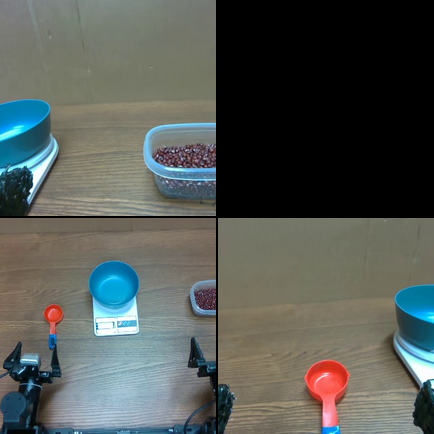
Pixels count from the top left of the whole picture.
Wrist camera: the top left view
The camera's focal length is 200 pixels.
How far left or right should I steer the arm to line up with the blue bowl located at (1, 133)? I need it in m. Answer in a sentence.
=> The horizontal offset in the image from the tool tip to the blue bowl located at (1, 133) is 0.27 m to the left.
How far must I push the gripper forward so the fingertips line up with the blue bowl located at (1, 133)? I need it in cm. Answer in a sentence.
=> Counting only the direction the gripper points, the blue bowl located at (1, 133) is ahead of the jaw tips by 28 cm.
